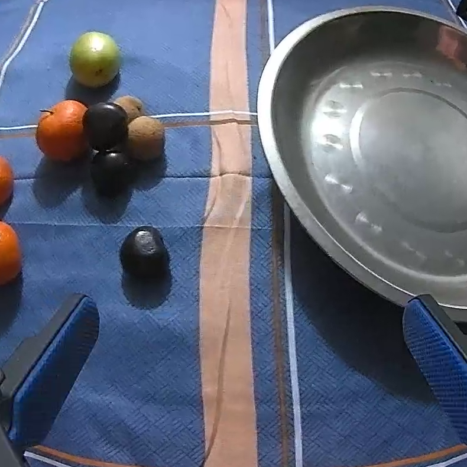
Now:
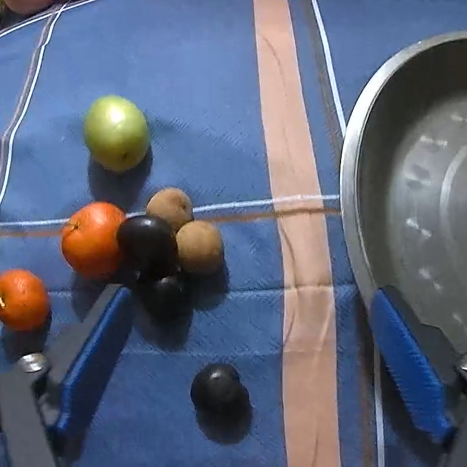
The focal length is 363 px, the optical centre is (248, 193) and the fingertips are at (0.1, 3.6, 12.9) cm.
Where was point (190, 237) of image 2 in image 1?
[139, 124]
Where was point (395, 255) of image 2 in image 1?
[307, 160]
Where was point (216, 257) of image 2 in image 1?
[157, 140]
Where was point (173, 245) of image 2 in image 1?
[125, 127]
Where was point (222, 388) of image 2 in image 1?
[146, 242]
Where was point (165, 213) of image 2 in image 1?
[123, 109]
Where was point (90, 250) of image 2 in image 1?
[59, 128]
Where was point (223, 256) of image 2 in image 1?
[163, 146]
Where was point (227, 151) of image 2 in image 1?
[179, 78]
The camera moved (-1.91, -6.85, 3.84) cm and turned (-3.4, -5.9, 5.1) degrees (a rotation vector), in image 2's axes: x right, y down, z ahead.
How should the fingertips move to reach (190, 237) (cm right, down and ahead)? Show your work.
In image 1: (139, 124)
Lens distortion: small
Without the rotation = (139, 124) rotated by (3.4, 5.9, -5.1) degrees = (171, 112)
Disparity in y = 112 - 237 = -125 px
Pixels from centre = 112 - 193 = -81 px
Depth = (focal length * move down - pixels from centre * move ahead) / disparity = (363 * (-6.85) - (-81) * 3.84) / (-125) = (-2486.55 - (-311.04)) / (-125) = -2175.51 / (-125) = 17.4 cm
Right of the camera = (x - centre x) * depth / focal length = (190 - 248) * 17.4 / 363 = -2.8 cm
Down from the camera = (y - centre y) * depth / focal length = (237 - 193) * 17.4 / 363 = 2.1 cm
Offset = (right, down, depth) - fingertips = (-2.8, 2.1, 17.4) - (0.1, 3.6, 12.9) = (-2.9, -1.5, 4.5) cm
Is that point where the fingertips would close? no
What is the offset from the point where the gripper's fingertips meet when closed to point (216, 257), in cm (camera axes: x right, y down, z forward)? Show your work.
In image 1: (157, 140)
Lens distortion: small
Without the rotation = (157, 140) rotated by (3.4, 5.9, -5.1) degrees = (190, 126)
Disparity in y = 126 - 257 = -131 px
Pixels from centre = 126 - 193 = -67 px
Depth = (focal length * move down - pixels from centre * move ahead) / disparity = (363 * (-6.85) - (-67) * 3.84) / (-131) = (-2486.55 - (-257.28)) / (-131) = -2229.27 / (-131) = 17.0 cm
Right of the camera = (x - centre x) * depth / focal length = (216 - 248) * 17.0 / 363 = -1.5 cm
Down from the camera = (y - centre y) * depth / focal length = (257 - 193) * 17.0 / 363 = 3.0 cm
Offset = (right, down, depth) - fingertips = (-1.5, 3.0, 17.0) - (0.1, 3.6, 12.9) = (-1.6, -0.6, 4.1) cm
Is that point where the fingertips would close? no
